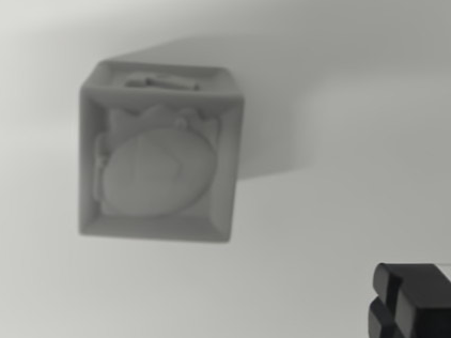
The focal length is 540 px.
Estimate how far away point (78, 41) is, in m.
0.220
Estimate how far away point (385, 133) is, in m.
0.232
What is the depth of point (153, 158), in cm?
18.1
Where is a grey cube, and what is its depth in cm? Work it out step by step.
Location: (158, 124)
Opposite edges: (80, 146), (238, 156)
Span in pixels = sqrt((238 - 80)**2 + (156 - 146)**2) = 158 px
Actual span ~ 5.2 cm
Distance from the camera = focal length * actual span / span in pixels = 540 * 5.2 / 158 = 17.8 cm
